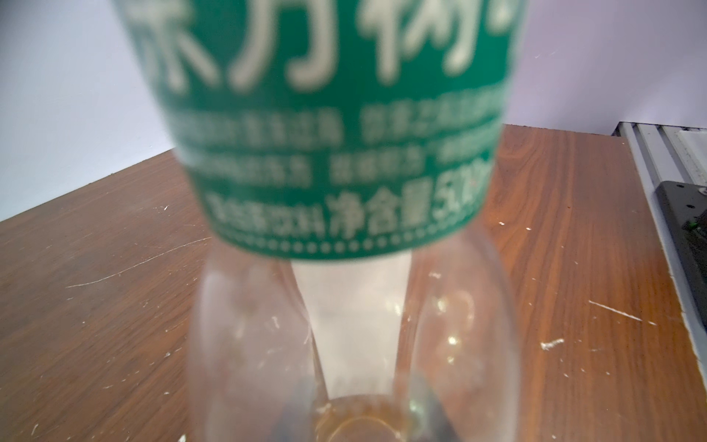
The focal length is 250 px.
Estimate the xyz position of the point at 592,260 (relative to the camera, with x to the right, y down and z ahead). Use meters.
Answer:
(0.208, 0.017, 0.215)

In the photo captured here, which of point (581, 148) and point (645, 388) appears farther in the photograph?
point (581, 148)

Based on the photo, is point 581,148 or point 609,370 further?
point 581,148

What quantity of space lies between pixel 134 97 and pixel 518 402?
66.7 cm

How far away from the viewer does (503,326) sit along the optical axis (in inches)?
6.92

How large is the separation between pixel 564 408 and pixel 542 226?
16.2 centimetres

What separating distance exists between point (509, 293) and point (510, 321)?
0.080ft

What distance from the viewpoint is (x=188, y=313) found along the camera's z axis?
0.20 metres

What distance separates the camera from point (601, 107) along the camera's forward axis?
40.5 centimetres

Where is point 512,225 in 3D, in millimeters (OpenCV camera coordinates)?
(161, -13, 253)

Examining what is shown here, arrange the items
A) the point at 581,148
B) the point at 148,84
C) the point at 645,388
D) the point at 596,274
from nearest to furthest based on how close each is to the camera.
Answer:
1. the point at 645,388
2. the point at 596,274
3. the point at 581,148
4. the point at 148,84

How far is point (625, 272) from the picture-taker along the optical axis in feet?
0.67

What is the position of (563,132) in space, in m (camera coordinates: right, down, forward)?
(0.339, -0.160, 0.400)

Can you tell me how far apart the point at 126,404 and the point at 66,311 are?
0.12m

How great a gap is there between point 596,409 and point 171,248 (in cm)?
36.6

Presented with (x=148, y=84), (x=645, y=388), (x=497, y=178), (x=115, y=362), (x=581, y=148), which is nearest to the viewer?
(x=645, y=388)

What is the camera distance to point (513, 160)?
348 mm

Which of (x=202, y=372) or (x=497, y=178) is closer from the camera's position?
(x=202, y=372)

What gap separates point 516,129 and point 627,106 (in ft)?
0.52

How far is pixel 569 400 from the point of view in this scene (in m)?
0.14

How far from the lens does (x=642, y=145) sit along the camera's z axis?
35.1 cm

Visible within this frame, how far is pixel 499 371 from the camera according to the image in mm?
156

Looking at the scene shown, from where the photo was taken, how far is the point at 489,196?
0.29m
